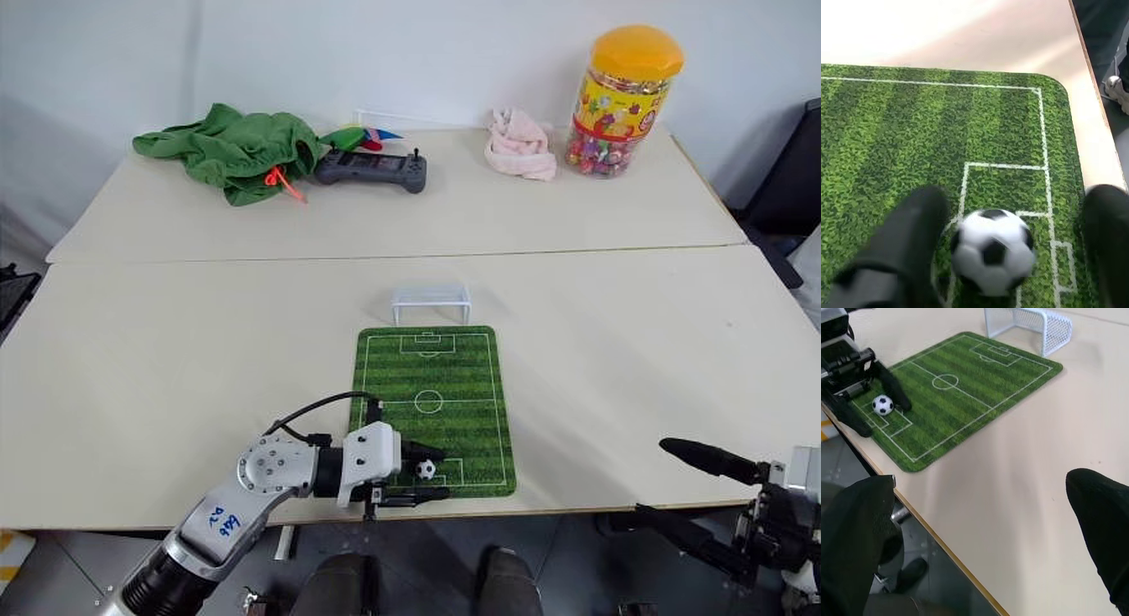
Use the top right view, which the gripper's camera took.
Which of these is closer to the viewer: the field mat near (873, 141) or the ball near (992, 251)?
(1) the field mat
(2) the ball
2
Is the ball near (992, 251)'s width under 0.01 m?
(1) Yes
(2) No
2
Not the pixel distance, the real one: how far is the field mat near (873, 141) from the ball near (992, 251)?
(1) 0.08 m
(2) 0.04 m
1
